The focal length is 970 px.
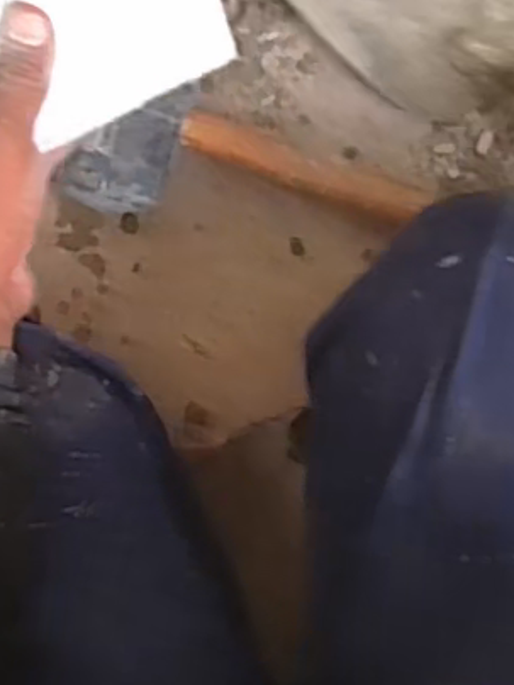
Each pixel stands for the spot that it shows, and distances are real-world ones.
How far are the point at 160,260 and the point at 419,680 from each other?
0.277 meters

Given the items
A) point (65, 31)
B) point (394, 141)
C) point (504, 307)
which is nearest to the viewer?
point (504, 307)

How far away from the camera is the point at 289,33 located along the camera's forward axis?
1.745 ft

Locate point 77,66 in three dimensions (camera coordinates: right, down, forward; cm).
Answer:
(-7.5, -11.6, 40.6)

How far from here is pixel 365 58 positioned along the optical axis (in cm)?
50.6

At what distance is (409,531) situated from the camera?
0.372 m

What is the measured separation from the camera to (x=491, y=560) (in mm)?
361

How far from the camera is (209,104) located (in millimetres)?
537

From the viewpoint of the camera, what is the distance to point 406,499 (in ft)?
1.222

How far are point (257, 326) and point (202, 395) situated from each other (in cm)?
5.0

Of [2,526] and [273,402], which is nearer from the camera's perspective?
[2,526]

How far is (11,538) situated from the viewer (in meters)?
0.381

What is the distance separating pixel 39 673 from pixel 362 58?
0.336 m

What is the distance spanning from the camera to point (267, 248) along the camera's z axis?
543 millimetres

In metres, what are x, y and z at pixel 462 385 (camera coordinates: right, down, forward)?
(0.077, 0.016, 0.361)

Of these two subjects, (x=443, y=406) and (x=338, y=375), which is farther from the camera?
(x=338, y=375)

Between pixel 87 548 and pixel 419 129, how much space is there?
0.285m

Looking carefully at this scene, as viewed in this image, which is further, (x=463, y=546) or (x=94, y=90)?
(x=94, y=90)

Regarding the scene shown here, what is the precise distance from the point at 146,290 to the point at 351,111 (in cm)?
15.4

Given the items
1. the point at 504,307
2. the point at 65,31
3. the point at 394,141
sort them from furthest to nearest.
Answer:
the point at 394,141, the point at 65,31, the point at 504,307

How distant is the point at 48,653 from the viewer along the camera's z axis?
0.390 m

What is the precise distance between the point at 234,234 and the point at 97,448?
161mm

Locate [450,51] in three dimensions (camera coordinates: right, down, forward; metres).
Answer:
(0.100, -0.150, 0.493)
